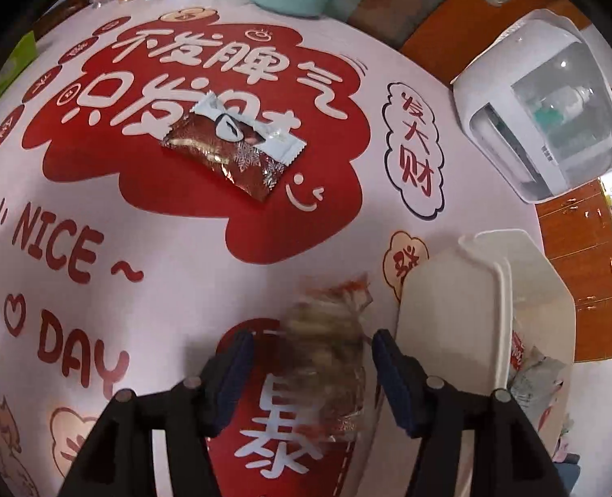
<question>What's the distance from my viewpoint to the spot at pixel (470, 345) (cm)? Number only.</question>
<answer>8.6</answer>
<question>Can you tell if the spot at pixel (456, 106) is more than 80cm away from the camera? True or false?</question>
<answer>False.</answer>
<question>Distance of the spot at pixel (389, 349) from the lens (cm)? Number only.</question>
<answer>9.4</answer>
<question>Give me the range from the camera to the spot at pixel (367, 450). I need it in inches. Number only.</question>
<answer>4.7</answer>
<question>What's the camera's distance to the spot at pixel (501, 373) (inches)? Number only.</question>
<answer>2.6</answer>
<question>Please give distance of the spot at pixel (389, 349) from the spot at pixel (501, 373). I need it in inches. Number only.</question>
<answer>2.0</answer>
